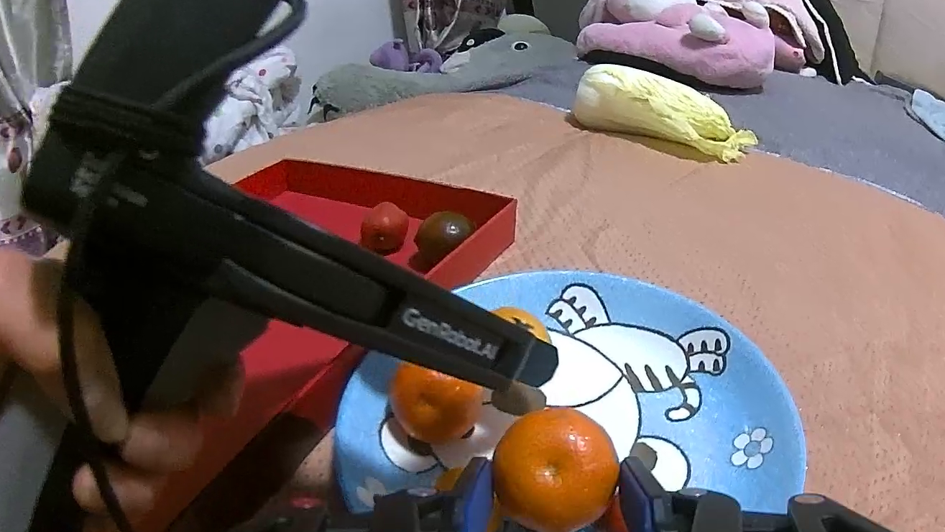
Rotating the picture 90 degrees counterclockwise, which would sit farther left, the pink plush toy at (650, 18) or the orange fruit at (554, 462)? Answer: the pink plush toy
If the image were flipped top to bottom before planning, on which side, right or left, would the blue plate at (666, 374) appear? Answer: right
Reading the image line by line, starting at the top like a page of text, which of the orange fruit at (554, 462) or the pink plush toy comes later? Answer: the orange fruit
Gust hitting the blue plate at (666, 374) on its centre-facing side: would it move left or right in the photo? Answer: right
